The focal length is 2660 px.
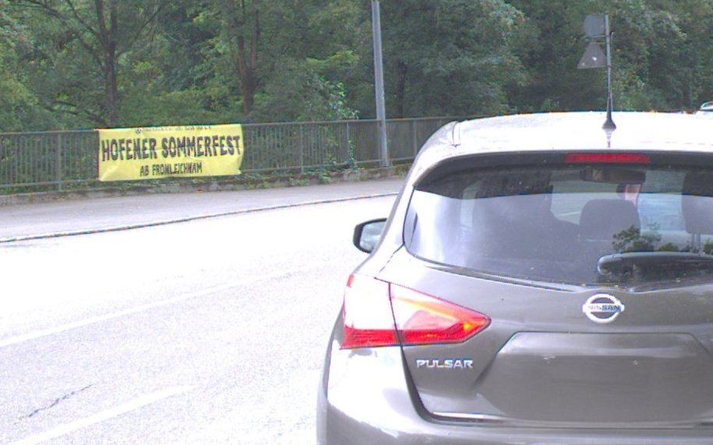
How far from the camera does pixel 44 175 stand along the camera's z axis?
44.3 meters

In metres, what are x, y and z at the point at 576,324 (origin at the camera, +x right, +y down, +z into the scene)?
(0.63, 0.29, 7.61)

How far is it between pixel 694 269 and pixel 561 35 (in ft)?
192

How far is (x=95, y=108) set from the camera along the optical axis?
52524 mm

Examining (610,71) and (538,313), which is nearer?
(538,313)

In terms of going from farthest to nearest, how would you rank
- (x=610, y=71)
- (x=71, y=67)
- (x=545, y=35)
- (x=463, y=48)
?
(x=610, y=71) → (x=545, y=35) → (x=463, y=48) → (x=71, y=67)

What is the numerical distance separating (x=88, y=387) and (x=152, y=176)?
32375 millimetres

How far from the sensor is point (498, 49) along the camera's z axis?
6516 centimetres

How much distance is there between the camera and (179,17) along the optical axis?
59.9 metres

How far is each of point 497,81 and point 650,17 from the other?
10.1 metres

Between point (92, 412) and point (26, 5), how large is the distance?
32943mm

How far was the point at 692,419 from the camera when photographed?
7583 mm

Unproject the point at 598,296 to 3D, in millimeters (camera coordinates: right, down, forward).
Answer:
(697, 211, 7663)

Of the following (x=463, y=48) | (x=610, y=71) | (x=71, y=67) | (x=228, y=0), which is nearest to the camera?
(x=71, y=67)

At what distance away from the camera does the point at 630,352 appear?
24.7 ft

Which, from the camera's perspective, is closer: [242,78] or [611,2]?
[242,78]

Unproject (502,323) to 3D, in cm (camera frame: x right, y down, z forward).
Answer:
(42, 29, 770)

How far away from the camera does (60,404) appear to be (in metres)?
14.0

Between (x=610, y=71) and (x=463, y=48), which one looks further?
(x=610, y=71)

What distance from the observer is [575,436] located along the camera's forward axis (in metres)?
7.59

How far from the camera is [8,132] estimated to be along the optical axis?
43.3 metres

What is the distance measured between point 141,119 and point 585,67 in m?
24.2

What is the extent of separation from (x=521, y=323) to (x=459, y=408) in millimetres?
302
